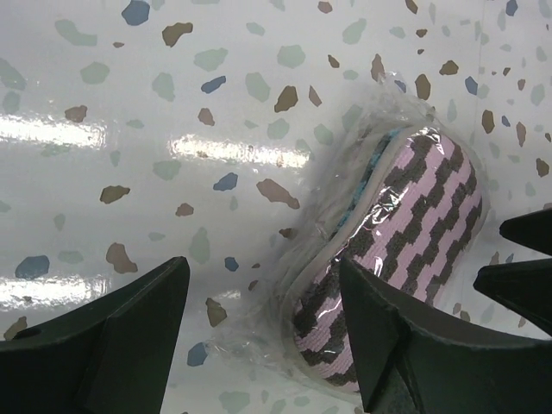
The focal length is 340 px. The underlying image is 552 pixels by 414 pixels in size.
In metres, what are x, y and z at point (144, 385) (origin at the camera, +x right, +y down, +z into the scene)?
(-0.041, 0.052, 0.099)

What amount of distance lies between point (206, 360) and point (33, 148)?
0.149 meters

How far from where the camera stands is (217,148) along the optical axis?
19.8cm

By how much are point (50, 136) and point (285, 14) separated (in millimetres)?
153

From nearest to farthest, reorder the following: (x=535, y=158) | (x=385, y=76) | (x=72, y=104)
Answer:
(x=72, y=104)
(x=385, y=76)
(x=535, y=158)

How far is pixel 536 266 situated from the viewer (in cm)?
16.2

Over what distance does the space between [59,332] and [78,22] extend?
0.168 meters

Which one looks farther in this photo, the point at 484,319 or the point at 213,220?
the point at 484,319

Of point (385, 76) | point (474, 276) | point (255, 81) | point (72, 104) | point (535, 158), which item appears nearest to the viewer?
point (72, 104)

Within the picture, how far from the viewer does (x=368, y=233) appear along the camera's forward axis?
0.167 metres

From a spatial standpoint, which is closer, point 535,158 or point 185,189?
point 185,189

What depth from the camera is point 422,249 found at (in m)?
0.180

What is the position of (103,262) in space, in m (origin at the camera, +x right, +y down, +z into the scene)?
(-0.095, 0.028, 0.179)

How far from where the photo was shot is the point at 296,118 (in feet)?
0.704

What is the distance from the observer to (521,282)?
0.167m

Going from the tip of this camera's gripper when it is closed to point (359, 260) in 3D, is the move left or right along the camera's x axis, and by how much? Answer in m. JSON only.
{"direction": "right", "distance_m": 0.047}

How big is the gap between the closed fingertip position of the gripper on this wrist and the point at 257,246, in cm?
6.1

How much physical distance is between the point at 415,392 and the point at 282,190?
0.154m

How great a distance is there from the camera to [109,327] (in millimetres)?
79

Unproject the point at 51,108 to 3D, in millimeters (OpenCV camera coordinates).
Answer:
(-117, -51, 168)

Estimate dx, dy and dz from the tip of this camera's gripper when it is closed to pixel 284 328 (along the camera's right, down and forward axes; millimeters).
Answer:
(10, 36, 22)

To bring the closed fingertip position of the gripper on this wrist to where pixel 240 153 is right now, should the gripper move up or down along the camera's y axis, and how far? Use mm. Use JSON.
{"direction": "up", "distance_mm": 58}

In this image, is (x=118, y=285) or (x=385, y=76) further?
(x=385, y=76)

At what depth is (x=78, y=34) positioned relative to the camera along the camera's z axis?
0.562 ft

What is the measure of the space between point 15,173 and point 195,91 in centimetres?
10.0

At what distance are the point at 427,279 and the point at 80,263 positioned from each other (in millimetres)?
187

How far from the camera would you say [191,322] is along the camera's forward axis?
0.197 m
